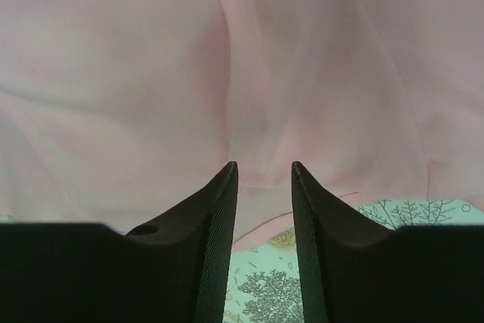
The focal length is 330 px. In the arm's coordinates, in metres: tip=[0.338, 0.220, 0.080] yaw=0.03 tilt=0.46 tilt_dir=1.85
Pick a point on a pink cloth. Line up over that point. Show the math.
Pink cloth: at (361, 51)
Where the gripper would land: (276, 116)
Error right in the image ≈ 0.047 m
Error up in the image ≈ 0.042 m
Image right, in the arm's axes = (cos(yaw), sin(yaw)) = (cos(0.03), sin(0.03)) = (1.000, 0.030)
Image up, in the arm's axes = (-sin(yaw), cos(yaw)) = (-0.030, 1.000)
Move = error right × image right + error up × image up = 0.047 × (1.000, 0.030) + 0.042 × (-0.030, 1.000) = (0.046, 0.043) m
Target = tip + move = (0.338, 0.220) + (0.046, 0.043) = (0.384, 0.263) m
Length of the move = √(0.046² + 0.043²) = 0.063 m
Lined up before moving (within 0.02 m)? 0.063 ≥ 0.02, so no
